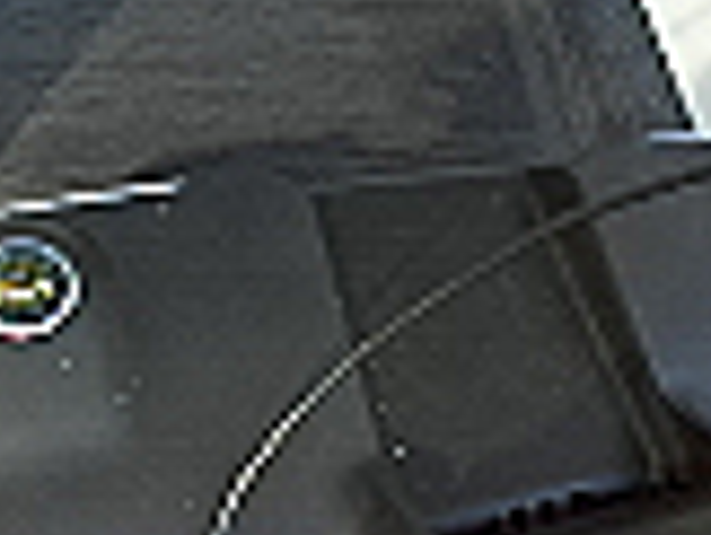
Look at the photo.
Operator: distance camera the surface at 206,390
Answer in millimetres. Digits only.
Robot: 428
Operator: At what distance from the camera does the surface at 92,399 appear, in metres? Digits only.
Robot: 0.408
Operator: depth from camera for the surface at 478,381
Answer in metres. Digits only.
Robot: 0.512
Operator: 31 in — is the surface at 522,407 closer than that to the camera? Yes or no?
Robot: yes
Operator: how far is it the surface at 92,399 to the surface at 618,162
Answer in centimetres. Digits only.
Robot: 40.8
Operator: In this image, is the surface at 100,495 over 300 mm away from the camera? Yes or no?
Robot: yes
